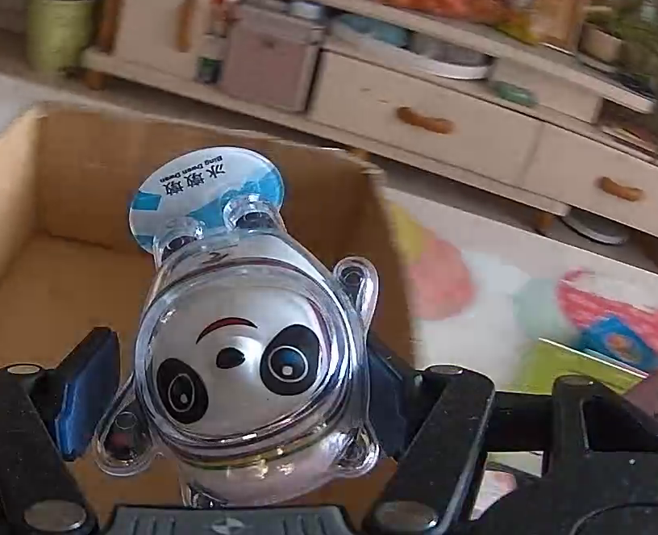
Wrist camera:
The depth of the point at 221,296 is 12.0 cm.
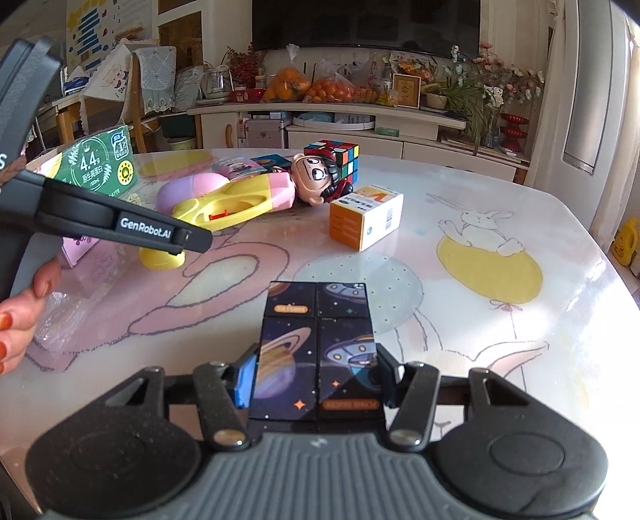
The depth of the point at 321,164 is 27.5 cm.
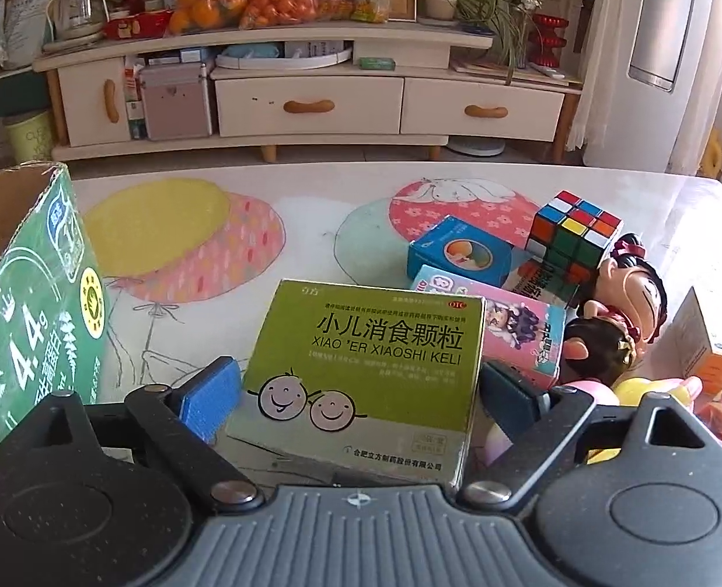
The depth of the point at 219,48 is 106.6 cm.
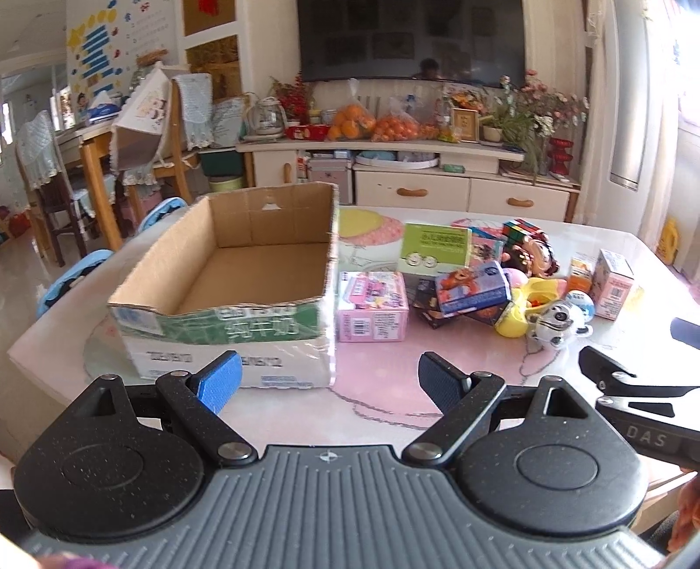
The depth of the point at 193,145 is 147.2 cm.
